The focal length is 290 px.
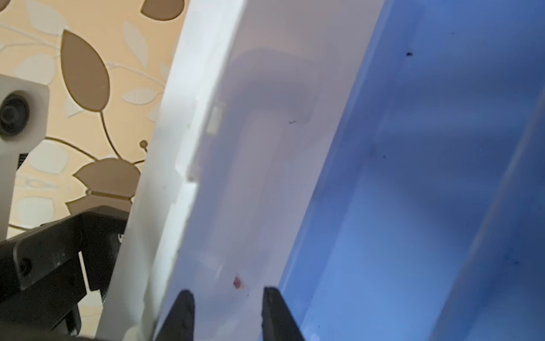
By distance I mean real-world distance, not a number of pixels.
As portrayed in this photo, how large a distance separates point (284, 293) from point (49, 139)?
547mm

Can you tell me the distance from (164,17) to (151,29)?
0.038 metres

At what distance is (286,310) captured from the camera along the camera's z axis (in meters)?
0.087

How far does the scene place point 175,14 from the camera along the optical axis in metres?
0.582

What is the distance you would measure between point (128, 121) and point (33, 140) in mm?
489

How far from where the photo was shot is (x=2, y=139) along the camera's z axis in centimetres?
11.1

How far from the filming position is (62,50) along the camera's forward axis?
479 millimetres

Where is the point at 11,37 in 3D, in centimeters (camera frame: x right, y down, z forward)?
(-46.8, -22.2, 43.2)

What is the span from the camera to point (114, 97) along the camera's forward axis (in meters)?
0.546

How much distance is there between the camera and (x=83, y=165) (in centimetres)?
54.0

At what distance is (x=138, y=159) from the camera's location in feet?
1.968

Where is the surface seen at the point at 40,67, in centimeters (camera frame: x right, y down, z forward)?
(-43.4, -18.0, 46.4)

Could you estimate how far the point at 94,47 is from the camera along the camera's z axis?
508 mm

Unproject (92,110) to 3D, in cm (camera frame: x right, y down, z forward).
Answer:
(-36.6, -11.3, 52.8)

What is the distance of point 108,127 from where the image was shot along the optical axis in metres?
0.552
